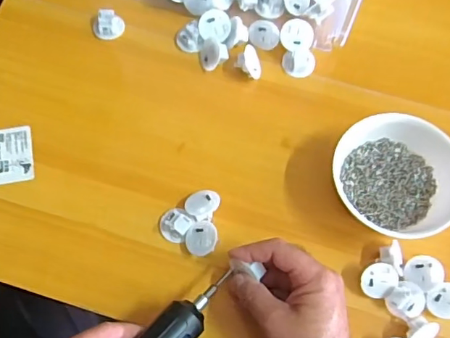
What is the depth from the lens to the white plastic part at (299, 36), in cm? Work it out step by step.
Edges: (279, 35), (314, 35)
Physical size across the view ≈ 3.7 cm
Size in the image = 314 - 279 = 35 px
Focal length ≈ 500 px
Distance from the camera = focal length · physical size / size in the image = 500 · 3.7 / 35 = 52.9 cm
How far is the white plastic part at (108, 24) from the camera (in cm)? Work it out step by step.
Edges: (92, 24), (125, 24)
Physical size across the view ≈ 3.6 cm
Size in the image = 125 - 92 = 33 px
Distance from the camera = focal length · physical size / size in the image = 500 · 3.6 / 33 = 54.5 cm
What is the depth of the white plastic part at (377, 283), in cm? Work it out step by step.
Edges: (359, 280), (399, 280)
Physical size across the view ≈ 3.6 cm
Size in the image = 399 - 359 = 40 px
Distance from the camera = focal length · physical size / size in the image = 500 · 3.6 / 40 = 45.0 cm
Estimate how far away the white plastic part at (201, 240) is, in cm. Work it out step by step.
Edges: (201, 220), (201, 257)
Physical size across the view ≈ 3.5 cm
Size in the image = 257 - 220 = 37 px
Distance from the camera = focal length · physical size / size in the image = 500 · 3.5 / 37 = 47.3 cm
